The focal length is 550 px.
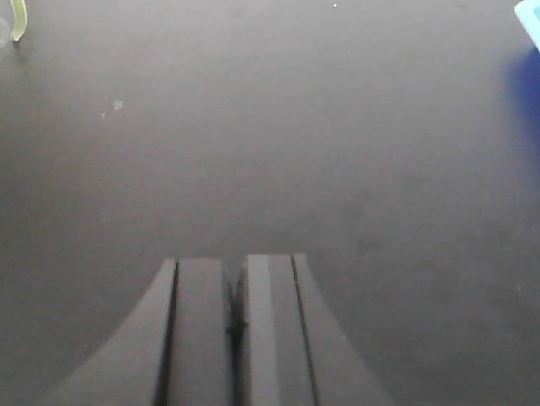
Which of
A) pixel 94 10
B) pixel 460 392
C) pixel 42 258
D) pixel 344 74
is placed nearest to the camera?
pixel 460 392

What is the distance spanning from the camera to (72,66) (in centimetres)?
48.1

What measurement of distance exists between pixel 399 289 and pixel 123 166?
0.20 metres

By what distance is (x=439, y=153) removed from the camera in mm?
374

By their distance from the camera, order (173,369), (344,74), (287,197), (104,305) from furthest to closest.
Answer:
(344,74)
(287,197)
(104,305)
(173,369)

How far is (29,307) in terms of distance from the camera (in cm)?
28.0

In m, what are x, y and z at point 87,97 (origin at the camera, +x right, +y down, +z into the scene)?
(-0.151, -0.087, 0.440)

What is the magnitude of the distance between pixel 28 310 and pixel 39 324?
12mm

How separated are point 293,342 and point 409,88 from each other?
382 mm

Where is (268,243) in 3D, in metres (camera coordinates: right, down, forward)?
(-0.001, 0.023, 0.313)

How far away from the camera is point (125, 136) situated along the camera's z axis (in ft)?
1.30

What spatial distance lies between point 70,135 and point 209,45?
0.17 metres

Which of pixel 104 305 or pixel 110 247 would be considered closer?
pixel 104 305

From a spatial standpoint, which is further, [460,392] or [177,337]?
[460,392]

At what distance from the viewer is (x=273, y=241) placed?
0.31 meters

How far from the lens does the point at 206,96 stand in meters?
0.44

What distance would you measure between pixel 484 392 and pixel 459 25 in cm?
38.6

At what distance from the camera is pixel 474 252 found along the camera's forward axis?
307mm

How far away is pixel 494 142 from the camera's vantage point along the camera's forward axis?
382 millimetres

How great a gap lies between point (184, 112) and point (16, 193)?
0.452ft

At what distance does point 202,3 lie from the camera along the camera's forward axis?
588 millimetres

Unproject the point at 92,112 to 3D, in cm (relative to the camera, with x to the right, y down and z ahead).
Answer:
(-14.0, -7.1, 42.3)

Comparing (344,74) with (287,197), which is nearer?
(287,197)
